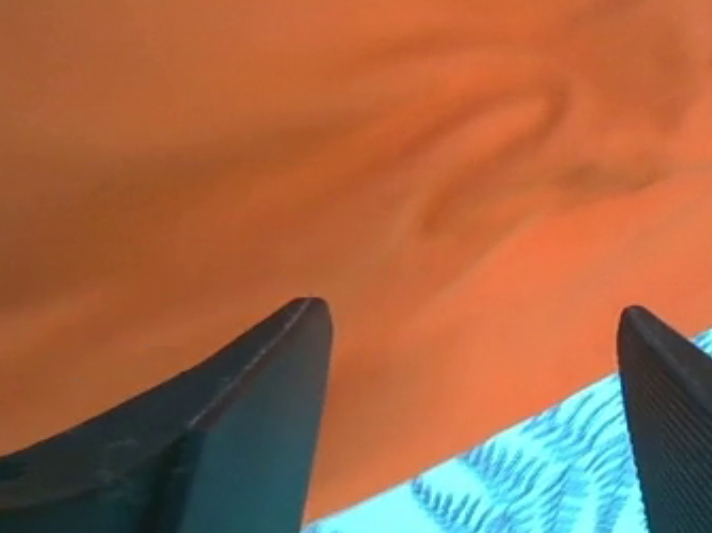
[request] Along the gripper's pointing direction, how far is the fingertip plane from the orange t-shirt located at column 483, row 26?
[reply] Approximately 8.9 cm.
[request] How far must the arm move sideways so the gripper is aligned with the orange t-shirt?
[reply] I'd say 0.3 cm right.
